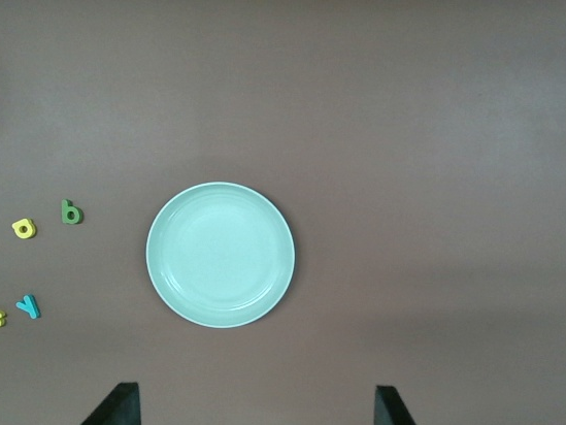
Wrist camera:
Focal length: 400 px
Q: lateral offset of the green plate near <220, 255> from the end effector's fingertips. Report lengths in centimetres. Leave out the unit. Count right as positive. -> -7.8
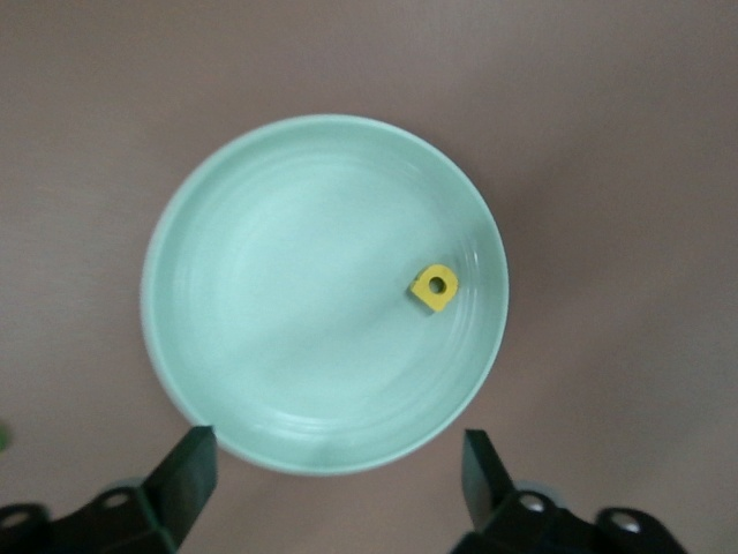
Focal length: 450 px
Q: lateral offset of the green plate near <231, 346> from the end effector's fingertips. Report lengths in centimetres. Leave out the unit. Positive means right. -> -6.9
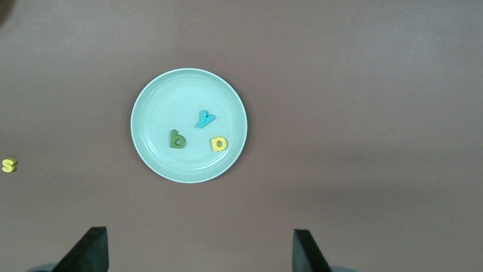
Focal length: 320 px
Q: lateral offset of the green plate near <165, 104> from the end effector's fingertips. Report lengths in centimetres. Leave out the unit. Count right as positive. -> -8.8
